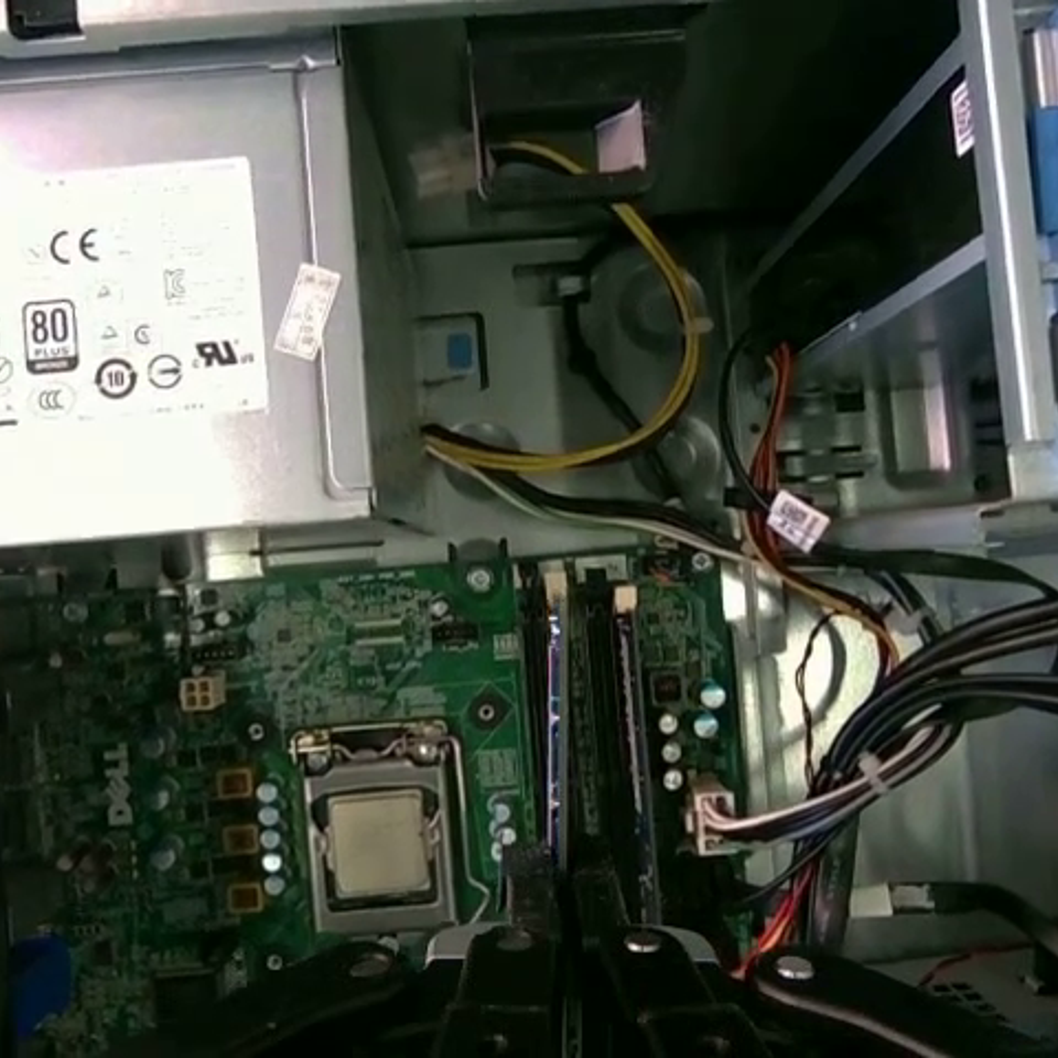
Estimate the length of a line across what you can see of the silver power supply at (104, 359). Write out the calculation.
Real size ≈ 8.0 cm
Edges: (87, 58), (115, 538)
Size in pixels = √((115 - 87)² + (538 - 58)²) = 481 px
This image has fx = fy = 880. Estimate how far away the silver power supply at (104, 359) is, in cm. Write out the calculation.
Depth = focal length · real size / size in pixels = 880 · 8.0 / 481 = 14.6 cm
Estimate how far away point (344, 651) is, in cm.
28.4
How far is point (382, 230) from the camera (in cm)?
19.3
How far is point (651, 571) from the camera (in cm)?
28.1
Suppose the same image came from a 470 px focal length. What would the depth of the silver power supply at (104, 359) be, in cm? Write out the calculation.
Depth = focal length · real size / size in pixels = 470 · 8.0 / 481 = 7.8 cm
